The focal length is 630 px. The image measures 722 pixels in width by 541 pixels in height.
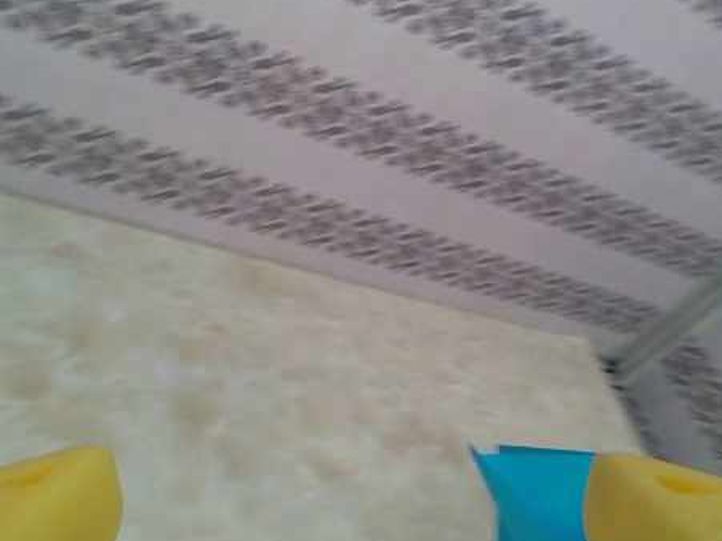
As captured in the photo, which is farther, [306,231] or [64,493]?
[306,231]

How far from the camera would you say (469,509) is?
0.625m

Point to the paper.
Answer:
(538, 533)

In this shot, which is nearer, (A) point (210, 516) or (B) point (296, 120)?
(A) point (210, 516)

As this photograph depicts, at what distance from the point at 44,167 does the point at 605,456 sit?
598 millimetres

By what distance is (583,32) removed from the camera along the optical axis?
22.85 inches

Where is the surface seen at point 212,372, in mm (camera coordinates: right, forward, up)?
(-136, 575, -92)

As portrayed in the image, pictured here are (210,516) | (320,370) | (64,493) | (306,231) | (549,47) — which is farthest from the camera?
(306,231)

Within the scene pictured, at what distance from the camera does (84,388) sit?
0.500 m

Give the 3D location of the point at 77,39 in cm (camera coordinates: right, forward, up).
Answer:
(-22.9, 49.6, 18.7)

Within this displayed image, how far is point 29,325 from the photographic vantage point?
511 mm

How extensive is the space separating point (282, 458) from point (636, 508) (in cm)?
50.2

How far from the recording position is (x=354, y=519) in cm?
55.0

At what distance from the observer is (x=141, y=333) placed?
56.2cm

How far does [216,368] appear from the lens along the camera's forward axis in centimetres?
58.1

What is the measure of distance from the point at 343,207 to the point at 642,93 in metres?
0.331

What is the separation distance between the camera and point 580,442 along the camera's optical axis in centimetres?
79.0

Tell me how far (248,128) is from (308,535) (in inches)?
14.23
